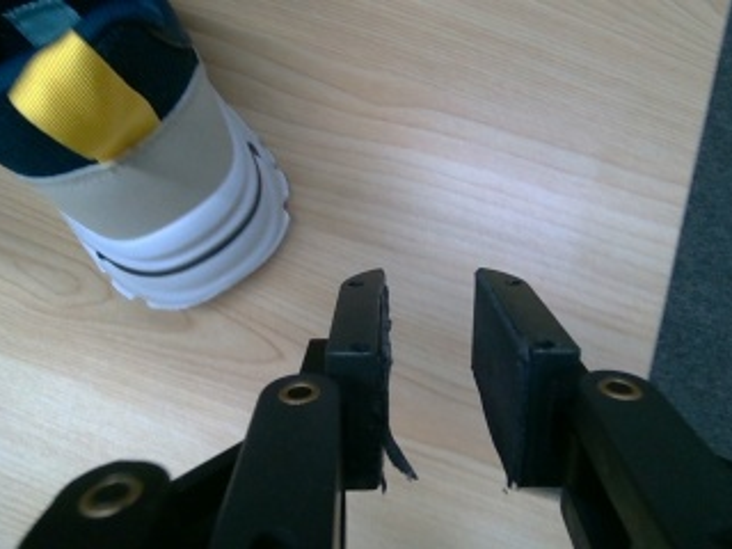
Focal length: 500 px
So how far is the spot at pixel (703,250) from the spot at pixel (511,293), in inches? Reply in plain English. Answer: The distance separating the spot at pixel (703,250) and the spot at pixel (511,293) is roughly 37.1 inches.
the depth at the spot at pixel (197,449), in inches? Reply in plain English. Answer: The camera sees the spot at pixel (197,449) at a depth of 7.6 inches.
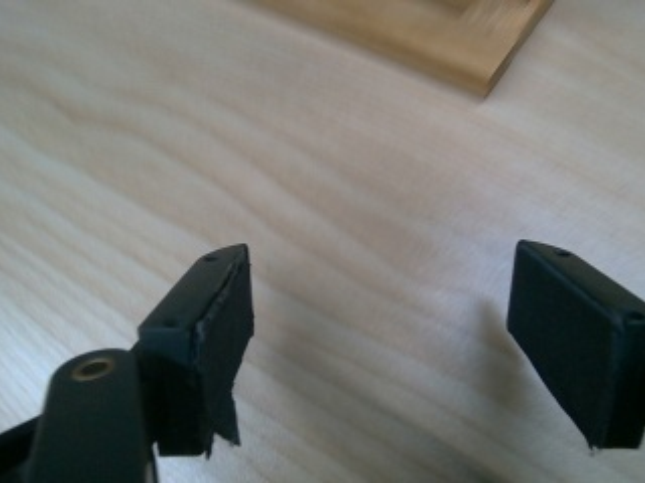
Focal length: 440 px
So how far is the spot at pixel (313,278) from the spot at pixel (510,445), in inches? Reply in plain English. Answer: The distance separating the spot at pixel (313,278) and the spot at pixel (510,445) is roughly 2.5 inches.
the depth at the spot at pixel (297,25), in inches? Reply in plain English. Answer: The camera sees the spot at pixel (297,25) at a depth of 6.5 inches.
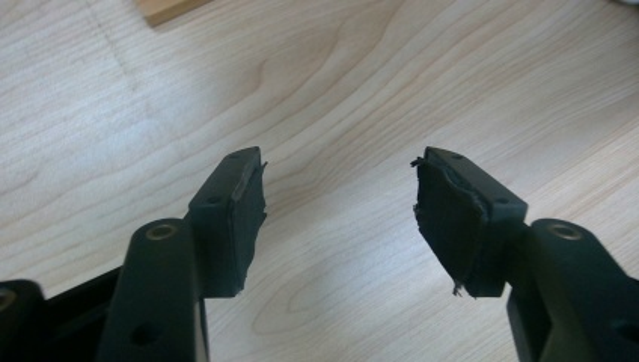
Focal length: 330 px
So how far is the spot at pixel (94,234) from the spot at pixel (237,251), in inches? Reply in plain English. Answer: The distance separating the spot at pixel (94,234) and the spot at pixel (237,251) is roughly 5.2 inches.
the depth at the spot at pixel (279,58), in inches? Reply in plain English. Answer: The camera sees the spot at pixel (279,58) at a depth of 7.5 inches.
